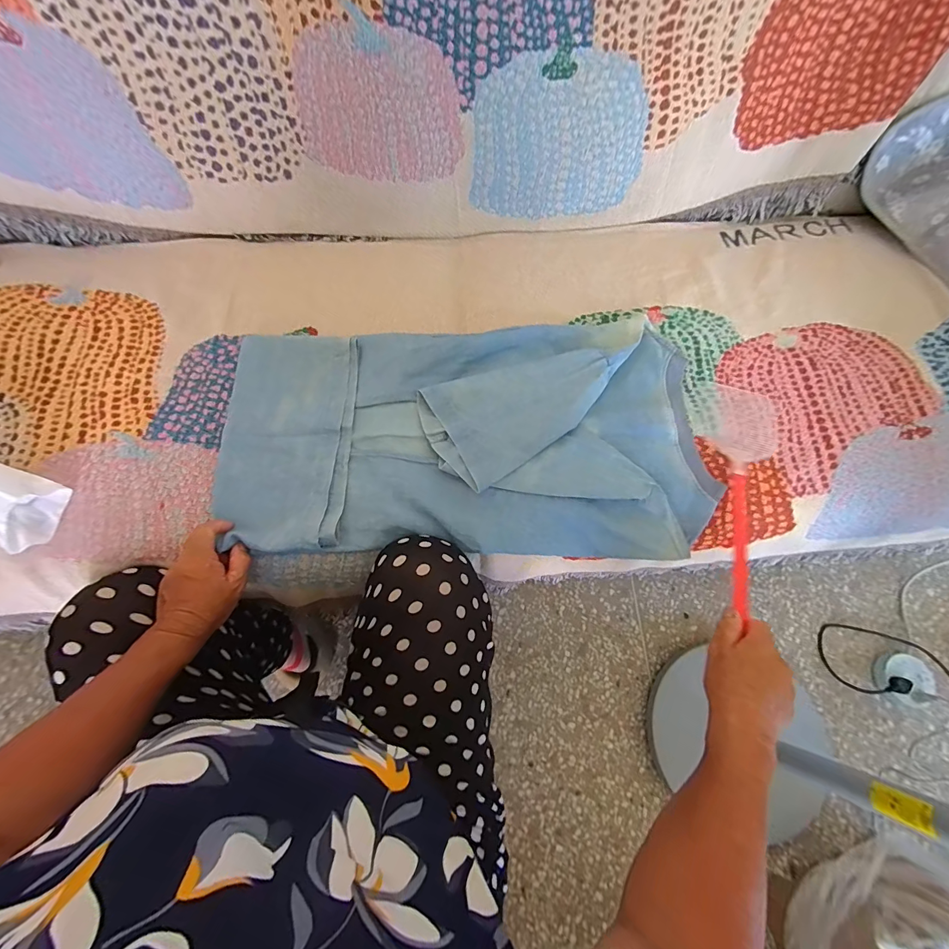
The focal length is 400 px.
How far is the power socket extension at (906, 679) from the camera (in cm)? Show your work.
Opposite edges: (874, 679), (935, 680)
True size ≈ 12.6 cm
Size in pixels = √((935 - 874)² + (680 - 679)²) = 61 px
Distance = focal length × true size / size in pixels = 400 × 12.6 / 61 = 82.6 cm
